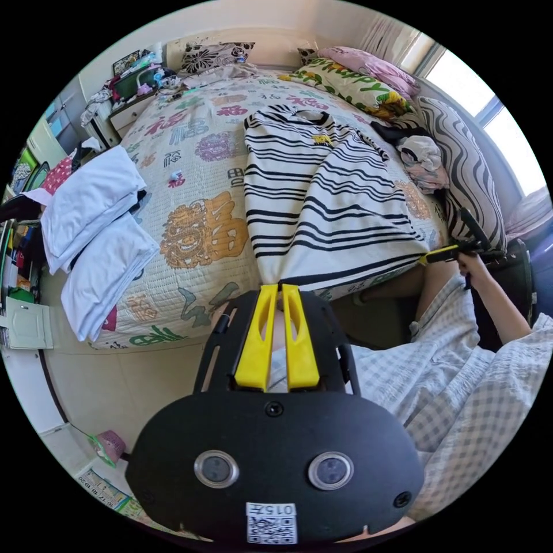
depth at the spot at (190, 152): 36.0 cm.
depth to the spot at (377, 224): 35.1 cm.
deeper of the spot at (207, 194) and the spot at (379, 186): The spot at (379, 186).
